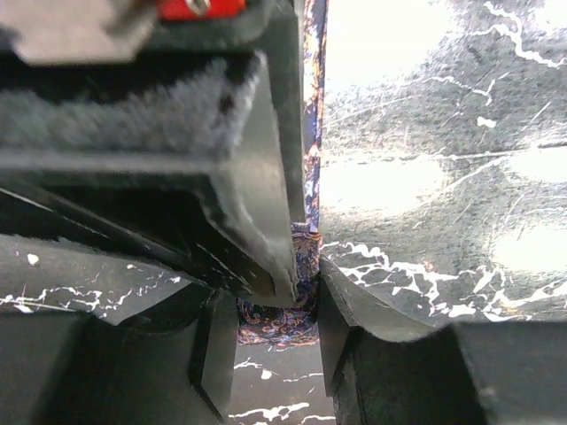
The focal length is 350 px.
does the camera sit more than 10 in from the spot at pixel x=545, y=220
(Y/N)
N
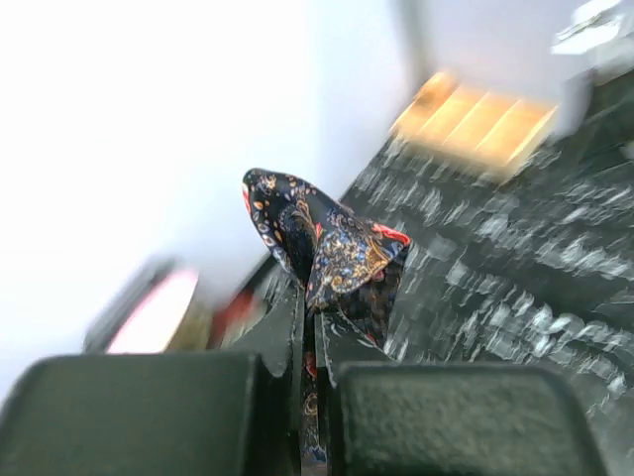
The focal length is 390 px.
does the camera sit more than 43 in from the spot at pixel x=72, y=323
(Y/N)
N
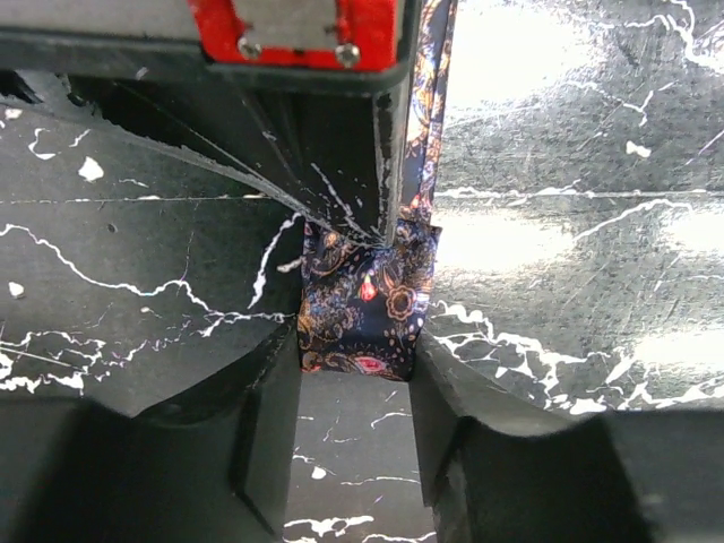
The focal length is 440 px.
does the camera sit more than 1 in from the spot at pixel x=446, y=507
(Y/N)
Y
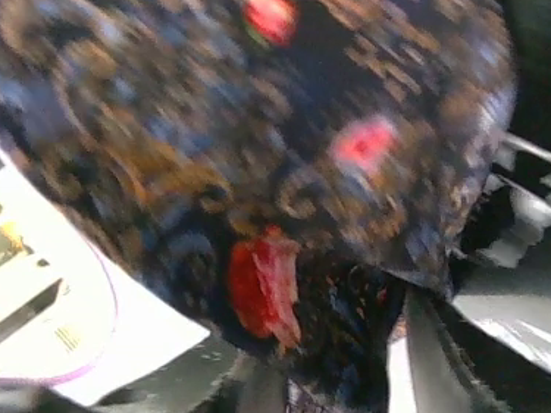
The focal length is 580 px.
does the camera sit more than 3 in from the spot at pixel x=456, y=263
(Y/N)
Y
